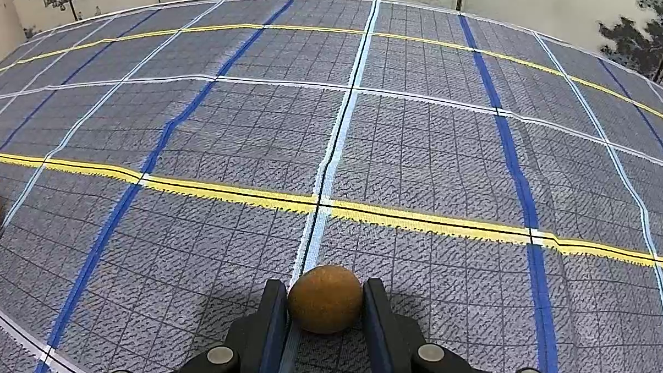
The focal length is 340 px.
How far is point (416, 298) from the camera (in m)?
0.126
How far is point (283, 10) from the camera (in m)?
0.339
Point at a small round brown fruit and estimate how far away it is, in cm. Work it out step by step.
Position in the image: (324, 300)
Edge pixels: (293, 318), (358, 282)
Apparent span = sqrt((358 - 293)^2 + (318 - 282)^2) = 74 px
Actual span: about 2.5 cm
Distance from the camera = focal length * actual span / apparent span = 340 * 2.5 / 74 = 11.5 cm
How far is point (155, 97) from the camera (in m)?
0.228
